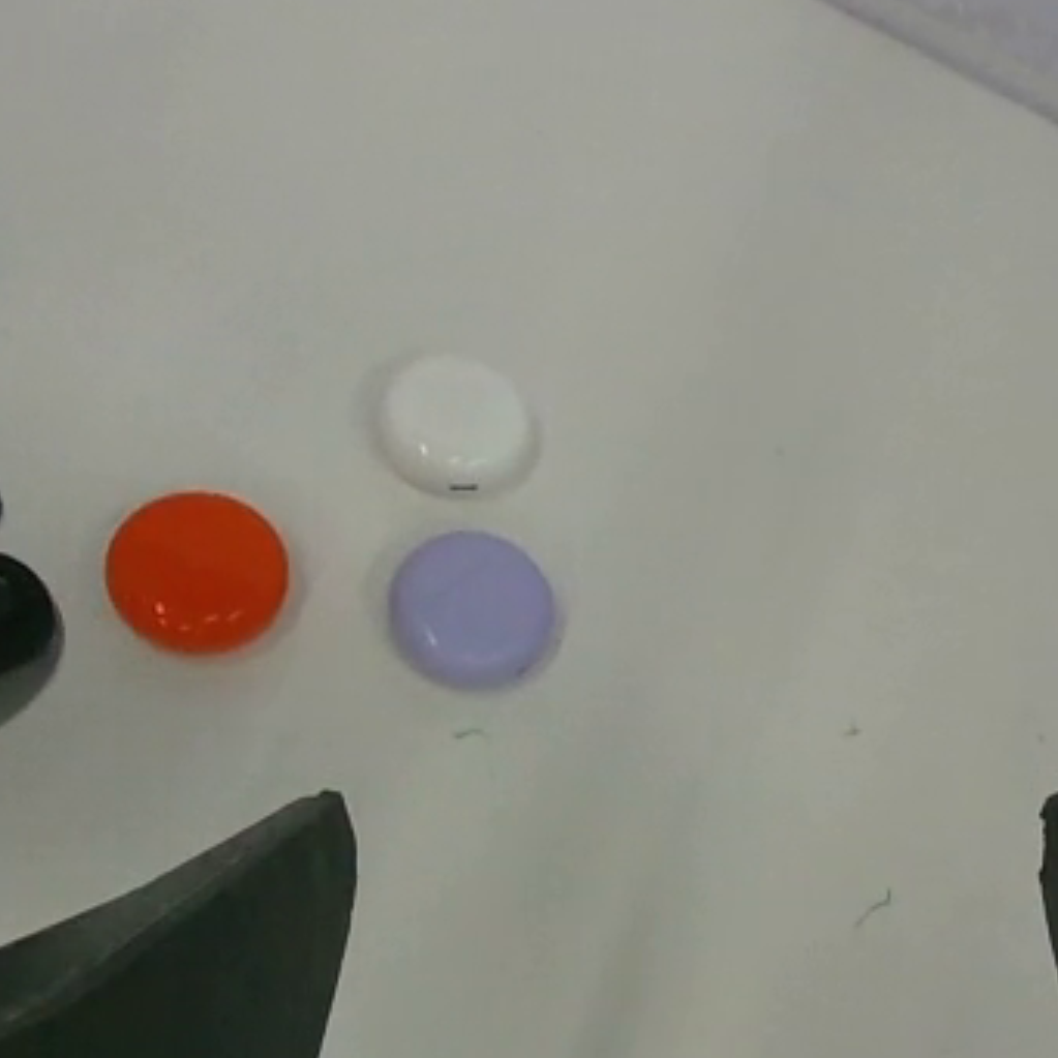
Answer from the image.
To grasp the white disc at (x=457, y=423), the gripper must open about 5 cm.
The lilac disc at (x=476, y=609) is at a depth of 36 cm.
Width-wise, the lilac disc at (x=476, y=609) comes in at 5 cm.
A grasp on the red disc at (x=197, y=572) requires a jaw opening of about 5 cm.
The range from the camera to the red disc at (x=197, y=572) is 34 cm.
